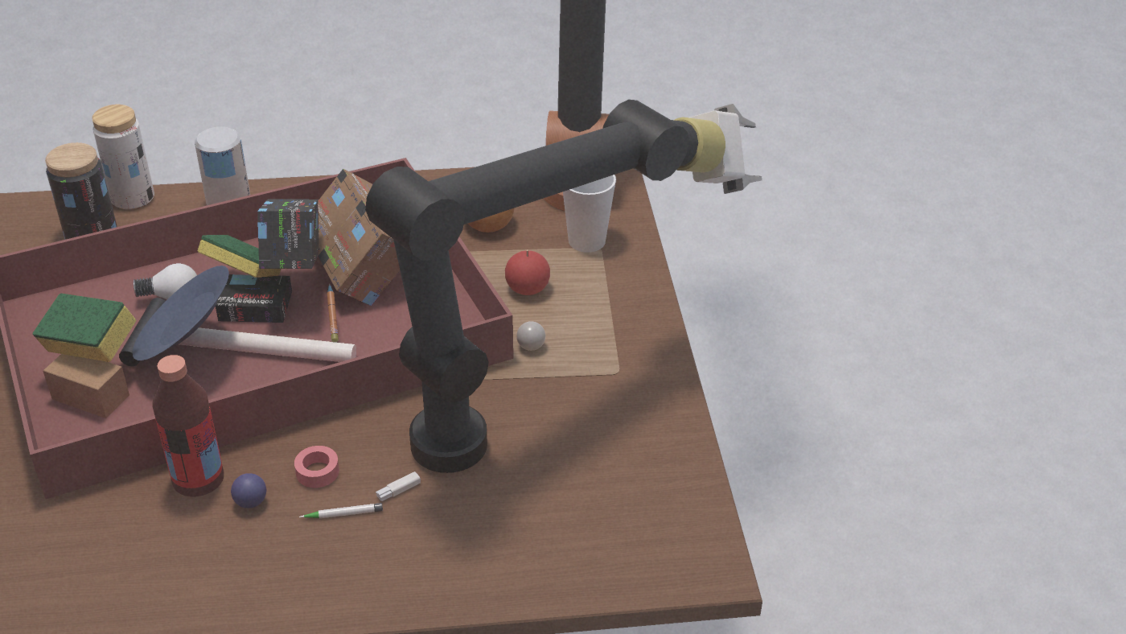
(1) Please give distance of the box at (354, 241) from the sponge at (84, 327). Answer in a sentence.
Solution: That's roughly 0.37 m.
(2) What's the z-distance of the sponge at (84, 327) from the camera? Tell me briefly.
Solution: Maybe 1.68 m.
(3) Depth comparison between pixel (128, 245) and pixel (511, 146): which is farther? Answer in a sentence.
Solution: My answer is pixel (511, 146).
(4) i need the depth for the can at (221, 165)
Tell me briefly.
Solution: 1.97 m or so.
